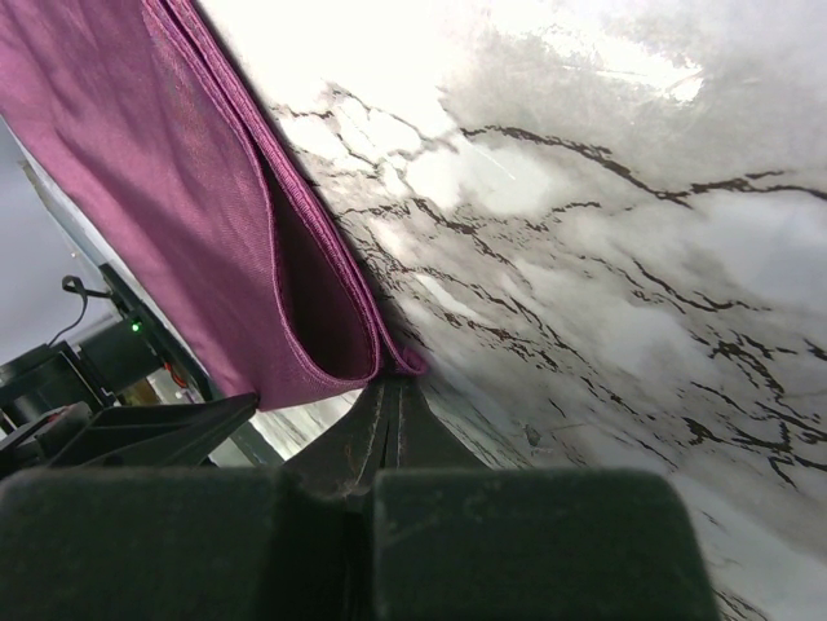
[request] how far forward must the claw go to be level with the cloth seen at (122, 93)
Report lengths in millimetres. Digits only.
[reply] 98
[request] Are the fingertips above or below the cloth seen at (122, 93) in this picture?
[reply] below
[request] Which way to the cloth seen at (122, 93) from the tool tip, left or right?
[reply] left
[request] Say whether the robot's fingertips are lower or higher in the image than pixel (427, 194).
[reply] lower
